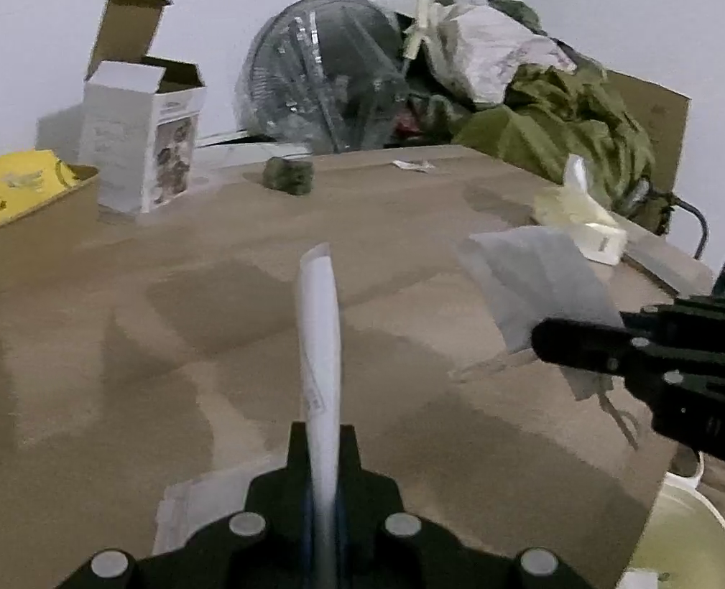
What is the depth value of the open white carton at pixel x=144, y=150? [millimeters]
The depth is 354 mm.
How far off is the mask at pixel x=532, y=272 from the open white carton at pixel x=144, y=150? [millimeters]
Around 344 mm.
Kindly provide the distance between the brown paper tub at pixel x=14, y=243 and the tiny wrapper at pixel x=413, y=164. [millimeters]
My estimate is 591 mm.
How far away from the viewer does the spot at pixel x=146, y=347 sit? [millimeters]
Its depth is about 241 mm.
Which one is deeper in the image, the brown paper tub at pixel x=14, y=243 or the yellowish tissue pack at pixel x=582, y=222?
The yellowish tissue pack.
